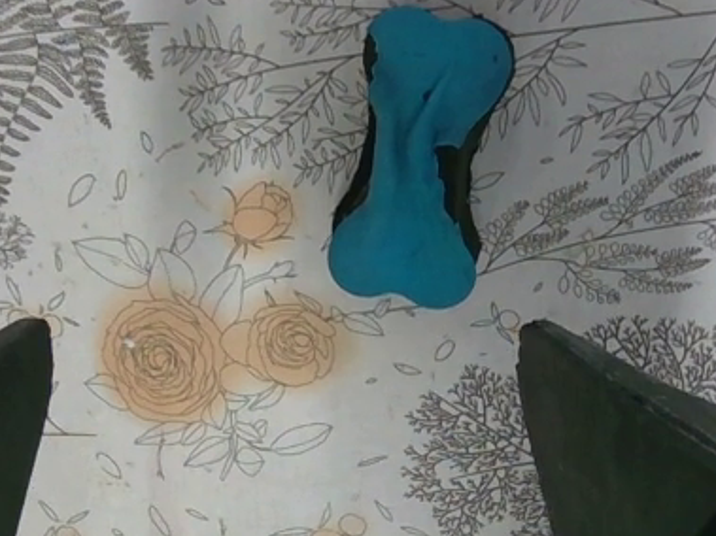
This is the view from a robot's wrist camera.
The photo places the blue eraser at column 412, row 165 at a depth of 20.0 cm.
A string stretched from the spot at pixel column 677, row 414 to the spot at pixel column 127, row 393 would measure 18.9 cm.
The direct distance between the spot at pixel column 363, row 323 and the blue eraser at column 412, row 165 works out to 5.7 cm.
The camera sees the spot at pixel column 677, row 414 at a depth of 10.2 cm.
The estimated depth of the spot at pixel column 238, row 385 from the camera is 24.9 cm.
Measured from the camera, the spot at pixel column 127, row 393 is 25.4 cm away.
Between the spot at pixel column 33, row 412 and the spot at pixel column 80, row 44, the greater distance from the camera belongs to the spot at pixel column 80, row 44.
